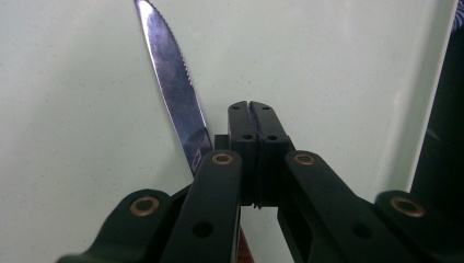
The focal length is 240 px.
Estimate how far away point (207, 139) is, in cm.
11.2
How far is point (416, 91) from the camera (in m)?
0.150
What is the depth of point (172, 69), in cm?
11.9
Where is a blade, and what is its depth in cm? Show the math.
Pixel: (181, 101)
Opposite edges: (160, 89), (190, 79)
Apparent size = √((190 − 160)² + (89 − 79)²) = 32 px
True size ≈ 1.6 cm
Distance from the camera = focal length × true size ÷ apparent size = 240 × 1.6 ÷ 32 = 12.0 cm
